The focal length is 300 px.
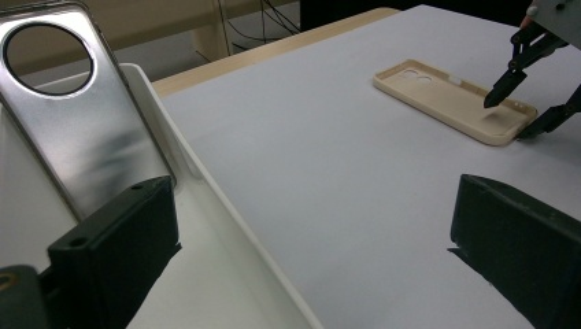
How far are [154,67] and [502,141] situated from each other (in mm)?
2142

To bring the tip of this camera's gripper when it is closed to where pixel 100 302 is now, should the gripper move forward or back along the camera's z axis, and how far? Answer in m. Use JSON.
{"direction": "back", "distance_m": 0.054}

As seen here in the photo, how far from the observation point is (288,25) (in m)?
1.866

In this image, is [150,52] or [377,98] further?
[150,52]

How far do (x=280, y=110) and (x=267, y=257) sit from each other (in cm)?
26.1

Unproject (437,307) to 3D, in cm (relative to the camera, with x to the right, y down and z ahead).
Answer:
(9.3, 9.0, 18.6)

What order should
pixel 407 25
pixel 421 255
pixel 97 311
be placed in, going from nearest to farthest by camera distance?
1. pixel 97 311
2. pixel 421 255
3. pixel 407 25

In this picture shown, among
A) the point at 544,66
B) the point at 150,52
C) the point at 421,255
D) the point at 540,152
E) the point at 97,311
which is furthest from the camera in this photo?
the point at 150,52

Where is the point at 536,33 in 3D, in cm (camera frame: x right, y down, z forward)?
(22.4, -11.9, 26.8)

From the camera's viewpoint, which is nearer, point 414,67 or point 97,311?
point 97,311

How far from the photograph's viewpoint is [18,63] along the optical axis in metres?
1.272

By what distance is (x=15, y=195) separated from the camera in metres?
0.163

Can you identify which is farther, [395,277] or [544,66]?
[544,66]

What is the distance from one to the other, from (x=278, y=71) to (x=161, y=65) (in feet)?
6.223

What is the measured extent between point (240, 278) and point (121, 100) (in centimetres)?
17.2

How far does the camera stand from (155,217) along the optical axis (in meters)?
0.081

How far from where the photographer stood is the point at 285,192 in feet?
0.858

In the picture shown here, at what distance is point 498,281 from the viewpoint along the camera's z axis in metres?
0.077

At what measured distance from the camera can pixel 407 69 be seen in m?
0.406

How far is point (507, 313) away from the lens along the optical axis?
0.182 meters

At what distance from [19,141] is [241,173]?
16.2 centimetres

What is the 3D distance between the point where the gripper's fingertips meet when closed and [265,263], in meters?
0.038

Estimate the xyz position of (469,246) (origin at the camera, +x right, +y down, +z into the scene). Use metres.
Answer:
(0.052, 0.024, 0.086)

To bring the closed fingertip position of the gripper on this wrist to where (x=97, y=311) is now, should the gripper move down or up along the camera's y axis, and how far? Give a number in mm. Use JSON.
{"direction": "down", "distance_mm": 22}

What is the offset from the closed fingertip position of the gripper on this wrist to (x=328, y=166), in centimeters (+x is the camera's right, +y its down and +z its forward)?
(2.7, -0.6, 16.9)

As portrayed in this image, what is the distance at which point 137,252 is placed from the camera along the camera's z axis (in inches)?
2.84

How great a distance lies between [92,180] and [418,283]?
0.834ft
